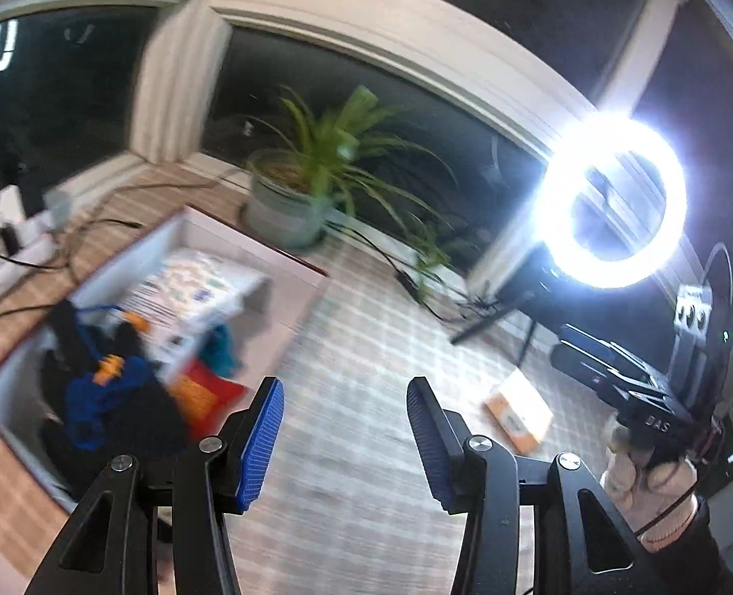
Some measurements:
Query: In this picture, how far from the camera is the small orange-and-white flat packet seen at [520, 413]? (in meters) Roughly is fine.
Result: Estimated at 0.40 m.
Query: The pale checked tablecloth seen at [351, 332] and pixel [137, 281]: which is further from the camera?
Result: The pale checked tablecloth seen at [351, 332] is further.
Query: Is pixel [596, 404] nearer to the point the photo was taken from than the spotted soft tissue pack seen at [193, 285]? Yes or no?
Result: no
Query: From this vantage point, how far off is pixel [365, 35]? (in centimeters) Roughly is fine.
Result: It's roughly 34 cm from the lens.
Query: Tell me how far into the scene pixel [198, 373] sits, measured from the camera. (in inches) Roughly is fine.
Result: I'd say 9 in.
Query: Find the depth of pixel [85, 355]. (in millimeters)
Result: 154 mm, roughly.
